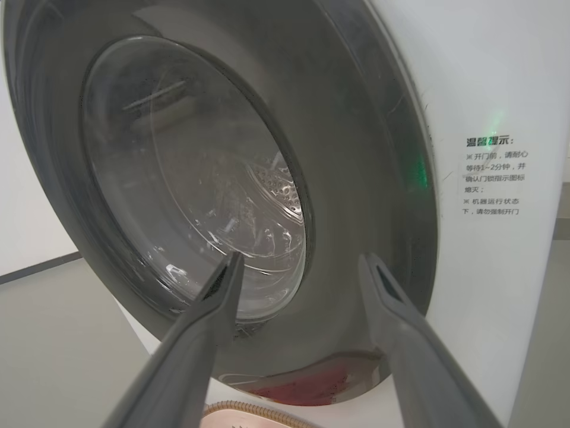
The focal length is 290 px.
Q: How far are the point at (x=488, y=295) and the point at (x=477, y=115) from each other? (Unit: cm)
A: 12.1 cm.
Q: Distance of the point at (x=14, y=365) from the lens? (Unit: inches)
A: 34.7 in.
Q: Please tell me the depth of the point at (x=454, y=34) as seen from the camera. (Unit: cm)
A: 14.7 cm.
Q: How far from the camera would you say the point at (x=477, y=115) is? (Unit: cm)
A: 15.5 cm.
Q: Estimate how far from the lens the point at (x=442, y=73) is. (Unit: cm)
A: 15.6 cm.
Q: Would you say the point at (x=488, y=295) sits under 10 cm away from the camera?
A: No.
